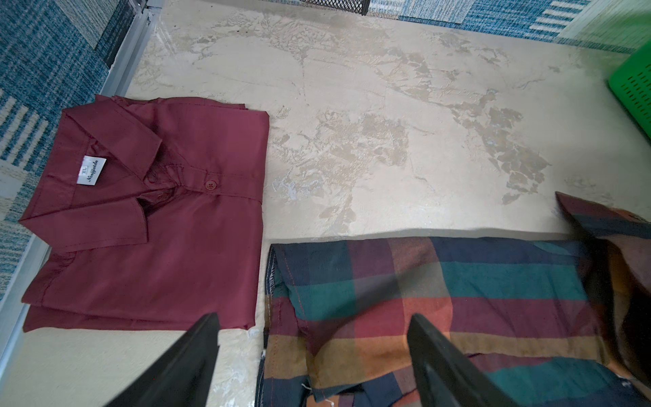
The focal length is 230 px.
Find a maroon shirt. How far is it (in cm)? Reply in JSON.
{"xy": [158, 229], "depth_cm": 25.2}
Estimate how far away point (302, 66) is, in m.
0.381
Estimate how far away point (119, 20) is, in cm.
41.7
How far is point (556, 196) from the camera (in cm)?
33.7
